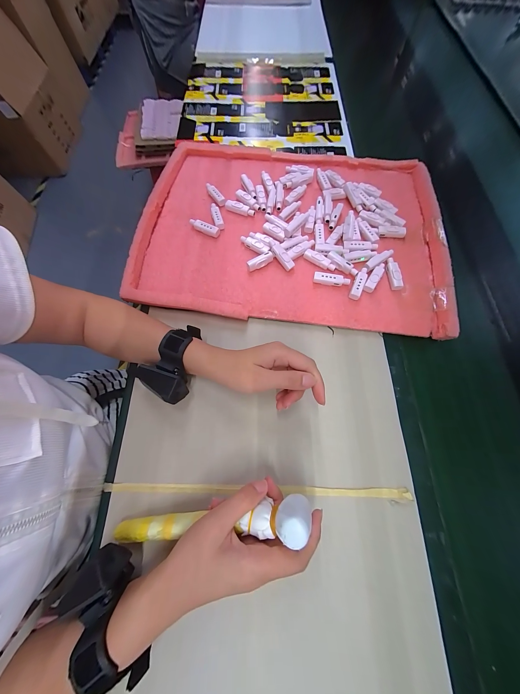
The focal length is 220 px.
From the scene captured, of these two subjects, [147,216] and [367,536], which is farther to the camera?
[147,216]

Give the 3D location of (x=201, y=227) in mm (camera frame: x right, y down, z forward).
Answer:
(-103, -210, 386)

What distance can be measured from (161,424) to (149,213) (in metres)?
0.355

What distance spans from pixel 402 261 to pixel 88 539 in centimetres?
60.7

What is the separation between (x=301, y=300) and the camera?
0.347 metres

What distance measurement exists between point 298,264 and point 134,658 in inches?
18.69

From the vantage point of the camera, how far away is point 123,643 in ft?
0.597

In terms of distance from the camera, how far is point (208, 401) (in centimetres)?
30.6

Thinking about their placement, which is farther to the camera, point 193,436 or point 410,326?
point 410,326

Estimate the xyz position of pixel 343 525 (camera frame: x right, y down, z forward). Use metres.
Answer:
(0.101, 0.215, 0.265)

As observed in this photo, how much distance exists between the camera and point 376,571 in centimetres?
24.7

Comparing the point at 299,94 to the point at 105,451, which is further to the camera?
the point at 299,94

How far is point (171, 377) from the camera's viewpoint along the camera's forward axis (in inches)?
10.46

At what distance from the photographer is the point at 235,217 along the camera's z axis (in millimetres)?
405

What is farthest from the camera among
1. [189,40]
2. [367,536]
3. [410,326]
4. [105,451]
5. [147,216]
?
[189,40]

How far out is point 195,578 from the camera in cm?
18.7

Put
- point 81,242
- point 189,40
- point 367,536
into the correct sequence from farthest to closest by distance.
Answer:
point 81,242, point 189,40, point 367,536

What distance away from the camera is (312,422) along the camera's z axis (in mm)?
305

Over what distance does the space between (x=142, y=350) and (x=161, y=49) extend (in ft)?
5.203

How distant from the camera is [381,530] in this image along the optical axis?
0.257 meters

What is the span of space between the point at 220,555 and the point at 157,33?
1.778 m

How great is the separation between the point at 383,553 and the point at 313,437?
0.139 meters

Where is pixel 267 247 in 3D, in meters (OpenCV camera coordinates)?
(0.013, -0.165, 0.368)
